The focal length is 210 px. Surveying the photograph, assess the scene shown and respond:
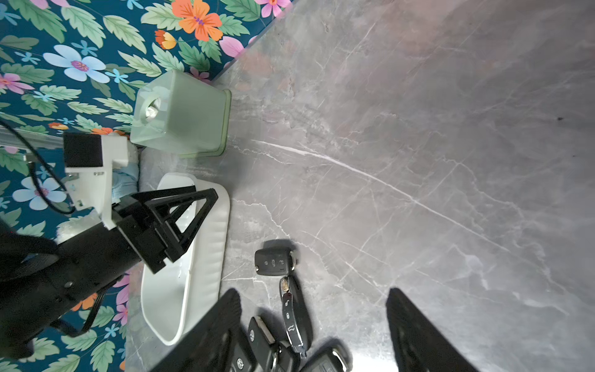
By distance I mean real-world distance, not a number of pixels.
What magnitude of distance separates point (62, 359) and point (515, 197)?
38.14 inches

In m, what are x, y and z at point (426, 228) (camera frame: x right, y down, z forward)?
(0.114, 0.041, 0.198)

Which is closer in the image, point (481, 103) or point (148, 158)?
point (481, 103)

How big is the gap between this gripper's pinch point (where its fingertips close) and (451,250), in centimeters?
15.7

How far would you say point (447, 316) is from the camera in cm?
18.2

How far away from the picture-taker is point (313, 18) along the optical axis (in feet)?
1.03

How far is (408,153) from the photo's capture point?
21.4 centimetres

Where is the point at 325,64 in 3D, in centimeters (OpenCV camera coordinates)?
(2.7, -15.0, 28.8)

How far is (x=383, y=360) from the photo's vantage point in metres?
0.21

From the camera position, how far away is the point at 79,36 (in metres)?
0.37

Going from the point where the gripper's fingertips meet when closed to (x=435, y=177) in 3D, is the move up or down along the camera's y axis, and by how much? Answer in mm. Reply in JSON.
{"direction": "up", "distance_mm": 54}

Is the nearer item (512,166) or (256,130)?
(512,166)

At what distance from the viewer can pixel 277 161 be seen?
318mm

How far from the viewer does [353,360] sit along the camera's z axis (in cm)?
22.3

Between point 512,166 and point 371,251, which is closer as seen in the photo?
point 512,166

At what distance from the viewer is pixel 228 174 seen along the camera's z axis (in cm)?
38.4

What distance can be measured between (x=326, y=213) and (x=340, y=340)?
0.13 m

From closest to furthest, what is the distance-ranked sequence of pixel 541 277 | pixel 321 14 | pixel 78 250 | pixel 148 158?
pixel 541 277 → pixel 78 250 → pixel 321 14 → pixel 148 158

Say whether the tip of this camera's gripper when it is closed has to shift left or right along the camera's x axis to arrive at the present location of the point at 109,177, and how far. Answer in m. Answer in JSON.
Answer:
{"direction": "left", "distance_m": 0.186}

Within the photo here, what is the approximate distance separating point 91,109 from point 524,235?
83.4cm

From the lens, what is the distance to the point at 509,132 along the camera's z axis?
173 mm

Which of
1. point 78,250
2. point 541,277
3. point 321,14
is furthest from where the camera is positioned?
point 321,14

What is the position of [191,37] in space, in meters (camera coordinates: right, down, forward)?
(-0.218, -0.255, 0.397)

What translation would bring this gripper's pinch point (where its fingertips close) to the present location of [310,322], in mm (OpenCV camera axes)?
(5, 111, 160)

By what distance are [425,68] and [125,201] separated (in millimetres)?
341

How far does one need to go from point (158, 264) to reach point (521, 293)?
1.037 ft

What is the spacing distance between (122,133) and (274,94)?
591 millimetres
